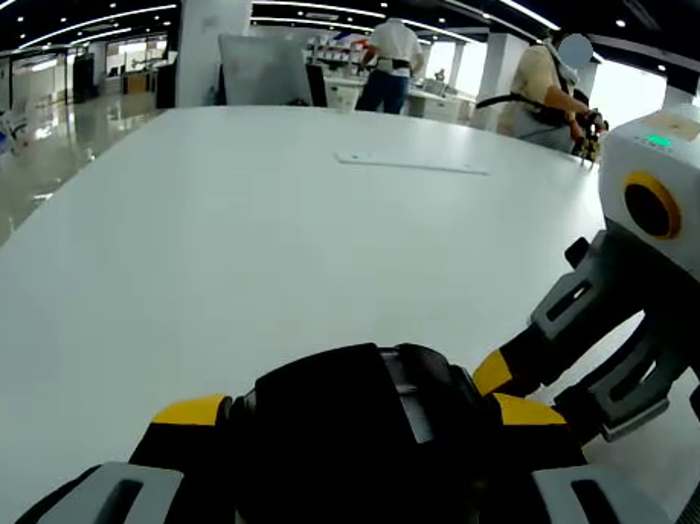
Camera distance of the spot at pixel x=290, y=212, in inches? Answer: 13.5 in.
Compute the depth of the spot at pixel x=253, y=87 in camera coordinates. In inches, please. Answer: 42.5 in.
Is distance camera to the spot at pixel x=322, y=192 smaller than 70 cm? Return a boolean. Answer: True
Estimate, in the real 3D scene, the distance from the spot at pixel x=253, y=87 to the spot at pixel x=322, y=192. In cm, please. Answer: 96.0 cm.
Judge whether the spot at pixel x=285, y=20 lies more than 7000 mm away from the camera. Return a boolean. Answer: False
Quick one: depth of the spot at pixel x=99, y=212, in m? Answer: 0.300 m.
